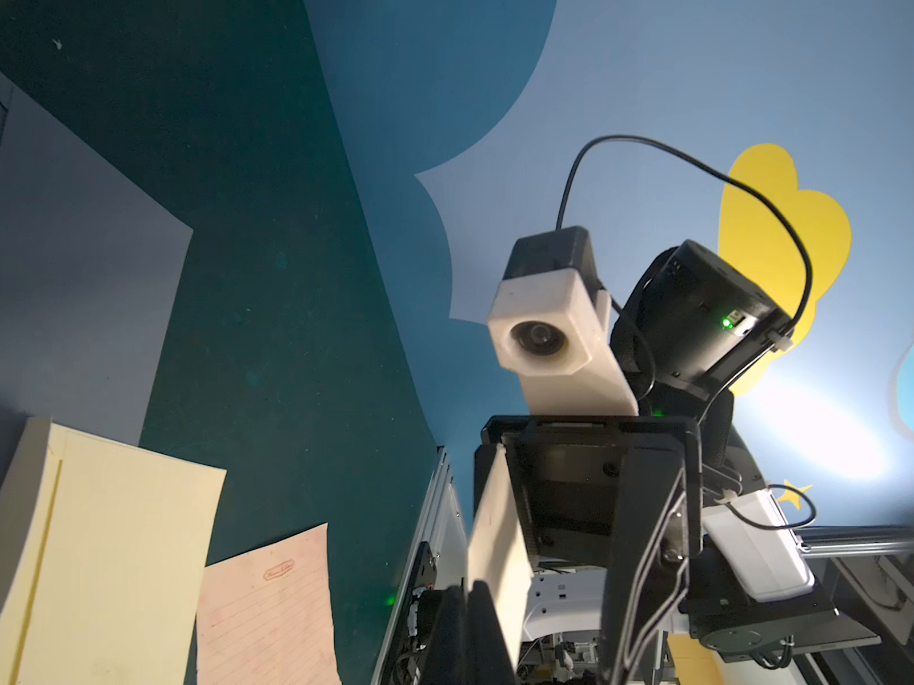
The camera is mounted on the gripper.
If the camera pans right, does the paper at (79, 595) leave the frame earlier or later than whatever is at the centre right now? -> Earlier
Should the camera swing right or left to carry the paper at (79, 595) away from the centre of the view? -> Right
